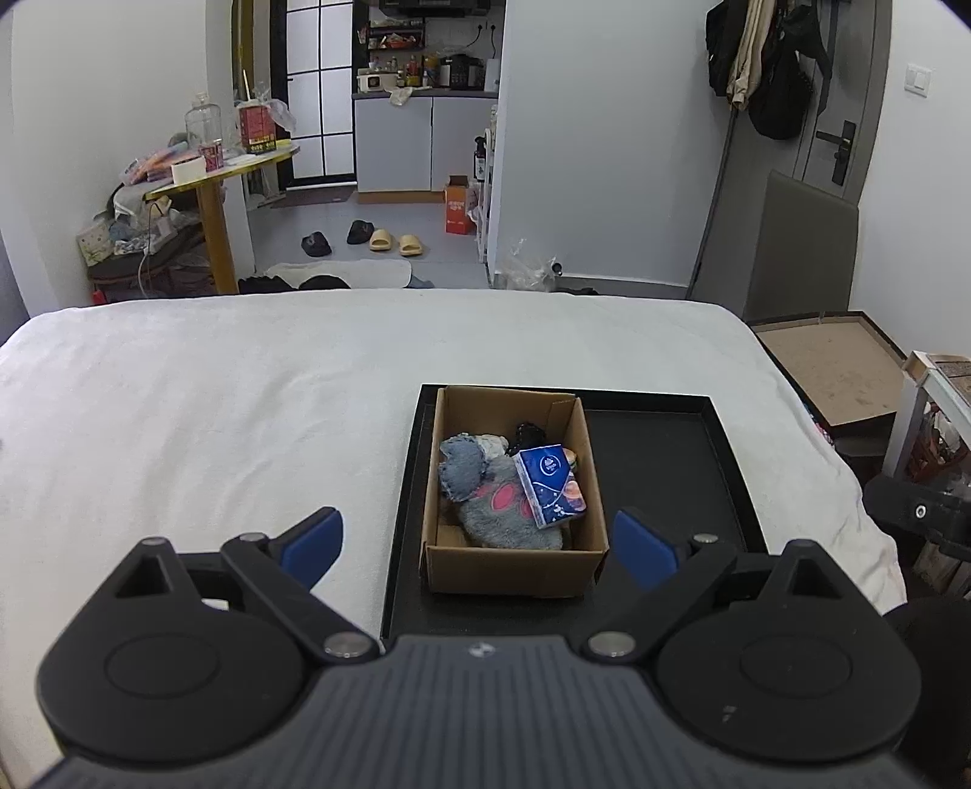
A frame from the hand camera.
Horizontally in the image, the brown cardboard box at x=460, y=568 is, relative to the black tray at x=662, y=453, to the left.
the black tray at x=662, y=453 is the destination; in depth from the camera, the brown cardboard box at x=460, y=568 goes farther
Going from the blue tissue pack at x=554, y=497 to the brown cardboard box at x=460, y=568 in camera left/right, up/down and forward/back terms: 0.081 m left, 0.052 m down and 0.035 m back.
